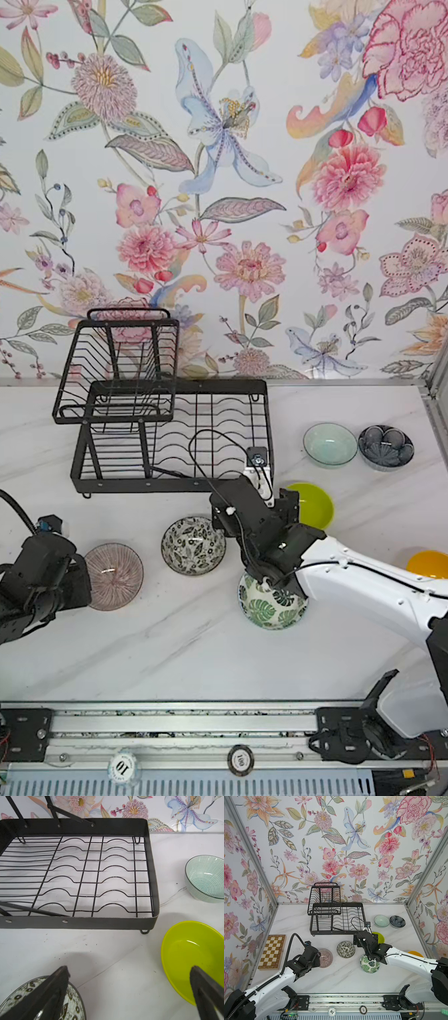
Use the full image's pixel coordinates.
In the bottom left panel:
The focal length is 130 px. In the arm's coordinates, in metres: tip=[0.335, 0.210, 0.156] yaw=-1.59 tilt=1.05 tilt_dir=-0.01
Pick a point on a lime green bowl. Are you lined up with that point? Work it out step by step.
Lime green bowl: pixel (201, 951)
Where the gripper would land, going straight down: (128, 983)
Error right in the picture ≈ 0.132 m
Error up in the picture ≈ 0.046 m
Picture right, in the arm's axes = (cos(yaw), sin(yaw)) = (cos(-1.59), sin(-1.59)) = (-0.019, -1.000)
Picture up, in the arm's axes = (-sin(yaw), cos(yaw)) = (1.000, -0.019)
Move = error right × picture right + error up × picture up = 0.132 × (-0.019, -1.000) + 0.046 × (1.000, -0.019) = (0.043, -0.133) m
Target = tip + move = (0.335, 0.210) + (0.043, -0.133) = (0.378, 0.077) m
Distance to move = √(0.043² + (-0.133)²) = 0.140 m
Lined up (within 0.02 m)? 0.140 ≥ 0.02, so no
